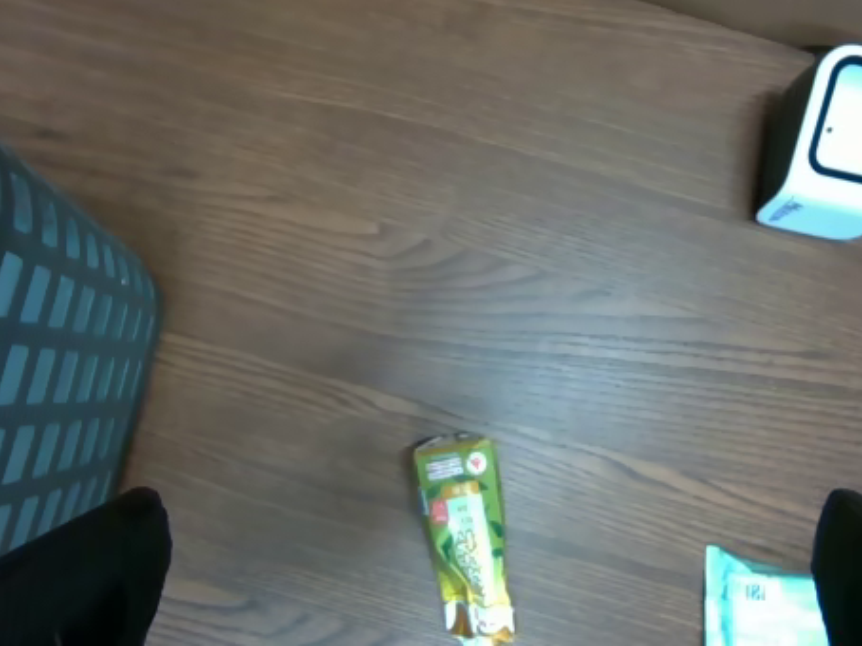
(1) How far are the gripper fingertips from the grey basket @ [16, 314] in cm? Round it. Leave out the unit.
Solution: 25
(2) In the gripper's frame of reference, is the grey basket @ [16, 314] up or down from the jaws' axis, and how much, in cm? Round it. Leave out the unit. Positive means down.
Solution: 4
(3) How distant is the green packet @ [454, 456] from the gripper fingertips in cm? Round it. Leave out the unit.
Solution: 33
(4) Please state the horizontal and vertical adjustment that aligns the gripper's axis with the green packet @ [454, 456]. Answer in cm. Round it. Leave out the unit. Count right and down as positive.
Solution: [-2, 20]
